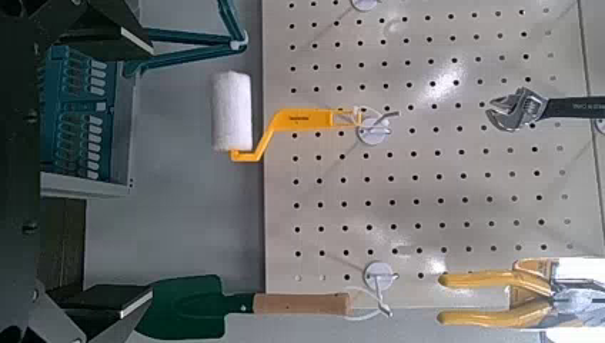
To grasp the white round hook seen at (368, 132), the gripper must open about 4.0 cm.
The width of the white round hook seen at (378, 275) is 3.3 cm.
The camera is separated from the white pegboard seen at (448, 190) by 36.9 cm.
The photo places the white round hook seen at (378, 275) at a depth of 36.3 cm.
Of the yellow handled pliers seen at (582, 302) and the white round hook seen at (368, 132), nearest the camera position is the yellow handled pliers.
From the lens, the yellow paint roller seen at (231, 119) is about 30.6 cm away.
